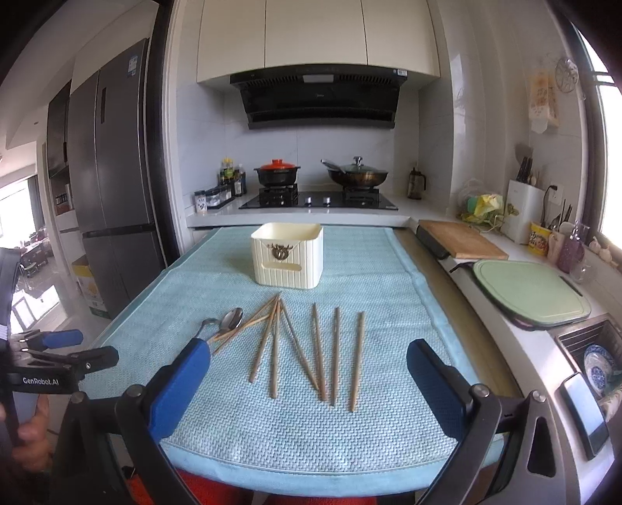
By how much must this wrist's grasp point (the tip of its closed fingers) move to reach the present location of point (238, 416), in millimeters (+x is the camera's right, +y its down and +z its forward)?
(-97, 168, 147)

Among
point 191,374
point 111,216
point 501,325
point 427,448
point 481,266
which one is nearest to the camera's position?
point 191,374

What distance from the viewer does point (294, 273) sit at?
55.8cm

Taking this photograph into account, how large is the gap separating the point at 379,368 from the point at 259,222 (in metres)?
0.82

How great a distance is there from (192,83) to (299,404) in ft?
4.57

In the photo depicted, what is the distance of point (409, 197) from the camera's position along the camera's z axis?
131.4 centimetres

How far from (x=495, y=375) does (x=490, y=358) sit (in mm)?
41

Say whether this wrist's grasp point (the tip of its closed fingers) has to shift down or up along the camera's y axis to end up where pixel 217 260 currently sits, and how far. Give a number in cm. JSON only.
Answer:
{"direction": "up", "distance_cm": 6.5}

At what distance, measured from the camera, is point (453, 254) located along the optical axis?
56.5 cm

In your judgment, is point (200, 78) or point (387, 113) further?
point (387, 113)

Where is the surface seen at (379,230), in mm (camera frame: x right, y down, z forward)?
(291, -154, 926)

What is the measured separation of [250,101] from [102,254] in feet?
4.38

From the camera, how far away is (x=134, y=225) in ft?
3.33

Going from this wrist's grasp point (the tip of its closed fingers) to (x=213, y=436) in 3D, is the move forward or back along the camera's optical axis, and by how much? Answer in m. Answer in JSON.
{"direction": "forward", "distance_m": 0.114}

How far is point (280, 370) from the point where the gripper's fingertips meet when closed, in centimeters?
26.8

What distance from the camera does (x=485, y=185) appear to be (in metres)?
0.84

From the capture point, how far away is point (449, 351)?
0.37 metres

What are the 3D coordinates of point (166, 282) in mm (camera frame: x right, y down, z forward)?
(-411, 40, 610)

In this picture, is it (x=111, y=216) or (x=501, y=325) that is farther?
(x=111, y=216)

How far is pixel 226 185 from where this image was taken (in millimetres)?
1265

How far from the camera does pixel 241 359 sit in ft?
1.25

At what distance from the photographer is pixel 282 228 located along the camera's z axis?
2.101 ft

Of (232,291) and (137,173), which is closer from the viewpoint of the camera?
(232,291)

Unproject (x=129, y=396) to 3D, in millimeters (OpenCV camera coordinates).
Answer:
(-66, 48, 61)

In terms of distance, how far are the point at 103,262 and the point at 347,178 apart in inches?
63.27

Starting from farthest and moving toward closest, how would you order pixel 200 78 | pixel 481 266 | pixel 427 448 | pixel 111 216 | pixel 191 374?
pixel 111 216 > pixel 200 78 > pixel 481 266 > pixel 427 448 > pixel 191 374

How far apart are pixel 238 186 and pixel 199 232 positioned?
48.1 centimetres
